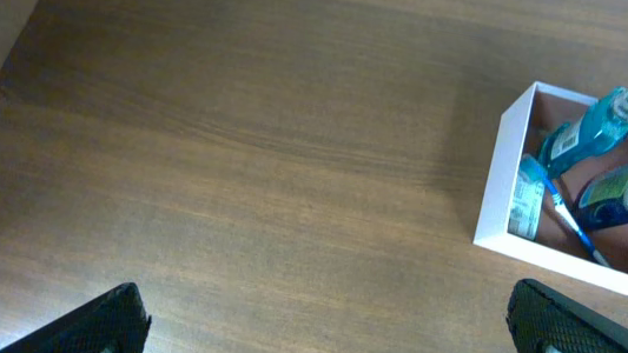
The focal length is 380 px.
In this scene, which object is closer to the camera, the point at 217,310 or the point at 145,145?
the point at 217,310

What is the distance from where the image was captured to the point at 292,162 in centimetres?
51.7

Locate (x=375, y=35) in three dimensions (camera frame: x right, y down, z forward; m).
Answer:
(0.093, -0.213, 0.568)

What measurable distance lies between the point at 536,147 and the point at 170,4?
0.587 m

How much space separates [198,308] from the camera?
471 millimetres

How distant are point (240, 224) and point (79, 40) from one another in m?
0.388

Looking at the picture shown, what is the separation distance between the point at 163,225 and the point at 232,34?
0.976 feet

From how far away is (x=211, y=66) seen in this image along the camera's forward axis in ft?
1.858

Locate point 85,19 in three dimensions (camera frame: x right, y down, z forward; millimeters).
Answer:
(-355, -245, 603)

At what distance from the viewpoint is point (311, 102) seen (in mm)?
541

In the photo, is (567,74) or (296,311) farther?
(567,74)

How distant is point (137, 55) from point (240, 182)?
26.1 centimetres

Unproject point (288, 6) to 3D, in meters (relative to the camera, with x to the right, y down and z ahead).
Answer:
(-0.040, -0.266, 0.591)

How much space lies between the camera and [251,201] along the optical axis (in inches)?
19.88

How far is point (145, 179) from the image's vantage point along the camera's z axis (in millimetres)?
521

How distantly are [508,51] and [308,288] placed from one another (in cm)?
44.7

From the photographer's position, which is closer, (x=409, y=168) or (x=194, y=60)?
(x=409, y=168)

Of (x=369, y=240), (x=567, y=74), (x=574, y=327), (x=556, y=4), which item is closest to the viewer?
(x=574, y=327)

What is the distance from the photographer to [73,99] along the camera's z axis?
56.3cm

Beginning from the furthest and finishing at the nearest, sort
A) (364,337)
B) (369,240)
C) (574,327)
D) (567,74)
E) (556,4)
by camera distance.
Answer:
1. (556,4)
2. (567,74)
3. (369,240)
4. (364,337)
5. (574,327)

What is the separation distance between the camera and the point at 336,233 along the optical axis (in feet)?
1.598

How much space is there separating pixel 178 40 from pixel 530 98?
496mm

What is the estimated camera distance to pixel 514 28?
1.837ft
